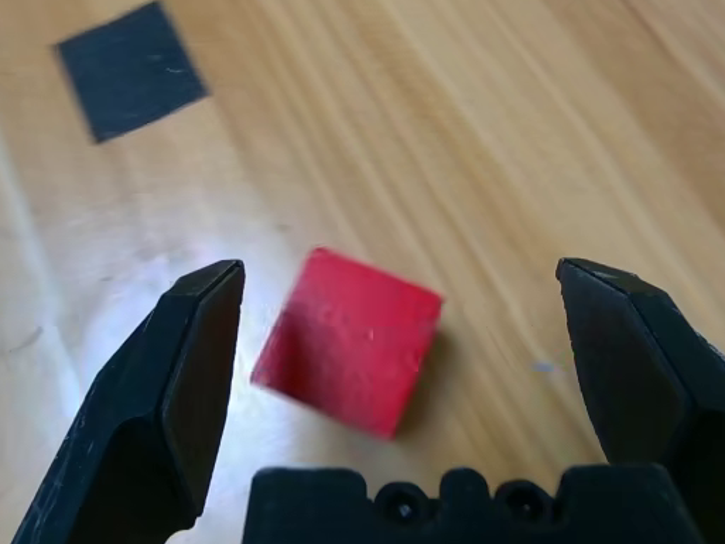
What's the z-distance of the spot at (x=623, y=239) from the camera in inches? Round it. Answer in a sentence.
From the lens, the spot at (x=623, y=239) is about 8 inches away.
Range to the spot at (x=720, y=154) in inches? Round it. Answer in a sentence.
The z-distance from the camera to the spot at (x=720, y=154) is 8 inches.
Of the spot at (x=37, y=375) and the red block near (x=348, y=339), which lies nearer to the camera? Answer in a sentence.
The spot at (x=37, y=375) and the red block near (x=348, y=339) differ in depth, and the closer of them is the red block near (x=348, y=339).
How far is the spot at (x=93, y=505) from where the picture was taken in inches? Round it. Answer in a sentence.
The z-distance from the camera to the spot at (x=93, y=505) is 3 inches.
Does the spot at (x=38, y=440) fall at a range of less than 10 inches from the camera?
yes
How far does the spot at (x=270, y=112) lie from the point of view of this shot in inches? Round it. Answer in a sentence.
Along the camera's viewing axis, the spot at (x=270, y=112) is 8 inches out.
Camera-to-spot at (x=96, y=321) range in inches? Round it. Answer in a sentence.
The range from the camera to the spot at (x=96, y=321) is 7 inches.
